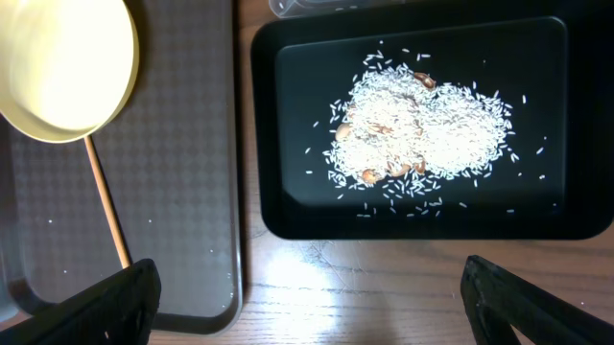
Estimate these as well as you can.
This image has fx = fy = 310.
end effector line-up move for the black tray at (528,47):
0.19 m right, 0.06 m up
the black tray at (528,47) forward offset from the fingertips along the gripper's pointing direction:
0.21 m
